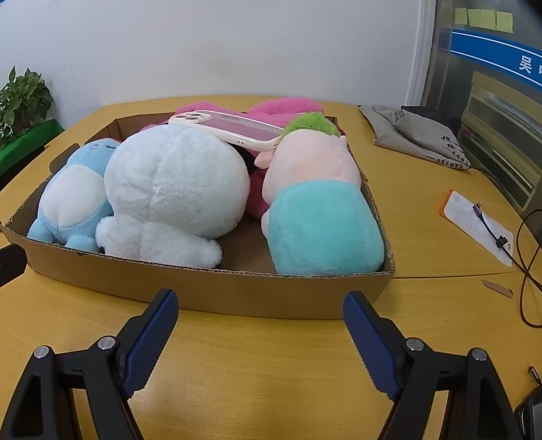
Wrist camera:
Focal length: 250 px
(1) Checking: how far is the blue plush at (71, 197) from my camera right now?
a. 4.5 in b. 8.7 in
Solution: b
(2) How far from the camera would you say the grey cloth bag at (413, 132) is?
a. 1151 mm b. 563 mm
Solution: b
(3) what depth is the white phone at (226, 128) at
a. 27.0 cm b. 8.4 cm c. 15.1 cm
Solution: a
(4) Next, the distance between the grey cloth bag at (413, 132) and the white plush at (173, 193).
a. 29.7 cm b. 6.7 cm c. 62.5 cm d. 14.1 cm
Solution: c
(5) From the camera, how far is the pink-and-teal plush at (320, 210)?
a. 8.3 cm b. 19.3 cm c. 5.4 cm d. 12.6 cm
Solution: b
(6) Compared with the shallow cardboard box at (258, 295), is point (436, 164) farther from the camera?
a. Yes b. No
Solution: a
